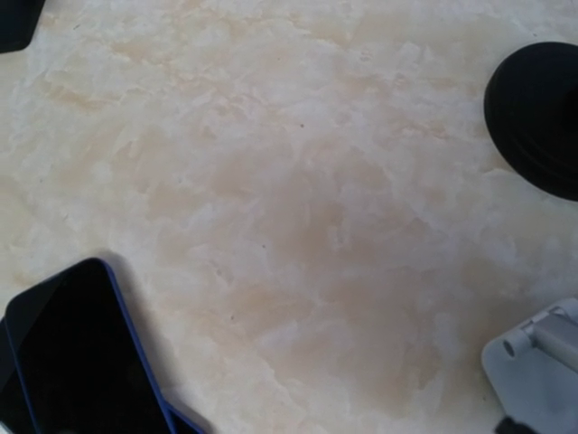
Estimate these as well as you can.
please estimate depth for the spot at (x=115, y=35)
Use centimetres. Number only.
32.6

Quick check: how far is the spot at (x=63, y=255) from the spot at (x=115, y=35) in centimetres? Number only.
17.3

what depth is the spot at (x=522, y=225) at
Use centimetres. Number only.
24.5

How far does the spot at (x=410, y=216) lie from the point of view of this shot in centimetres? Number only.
25.4

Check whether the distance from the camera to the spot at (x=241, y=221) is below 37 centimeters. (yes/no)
yes

